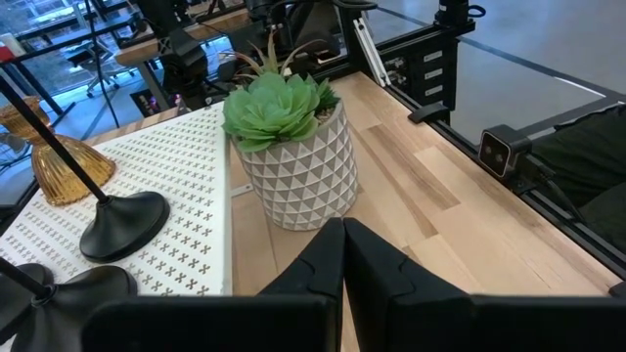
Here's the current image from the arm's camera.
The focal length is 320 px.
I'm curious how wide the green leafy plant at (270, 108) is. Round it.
Somewhere near 4 inches.
